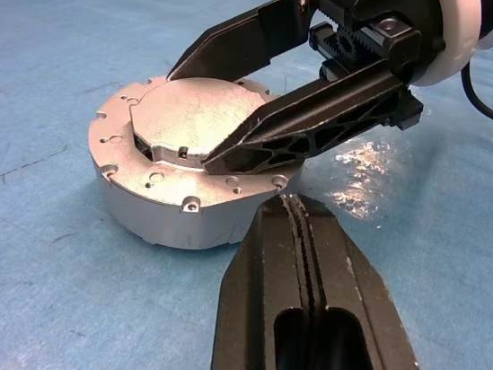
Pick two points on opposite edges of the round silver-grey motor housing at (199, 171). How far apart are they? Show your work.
True size ≈ 7.2 cm
Edges: (167, 82), (225, 242)
Size in pixels = √((225 − 167)² + (242 − 82)²) = 170 px
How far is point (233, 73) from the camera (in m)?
0.165
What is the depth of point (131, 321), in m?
0.120
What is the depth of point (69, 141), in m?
0.194
